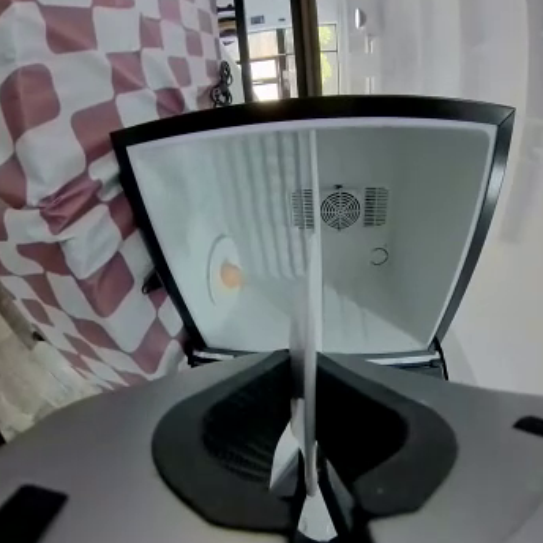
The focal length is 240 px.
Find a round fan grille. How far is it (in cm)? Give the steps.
Position in the image: (341, 209)
Opposite edges: (326, 224), (354, 196)
Size in the image = √((354 - 326)² + (224 - 196)²) = 40 px
True size ≈ 7.8 cm
Depth = focal length · true size / size in the image = 240 · 7.8 / 40 = 46.8 cm
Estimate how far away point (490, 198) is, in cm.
22.9
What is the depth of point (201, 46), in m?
0.46
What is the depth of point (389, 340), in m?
0.39
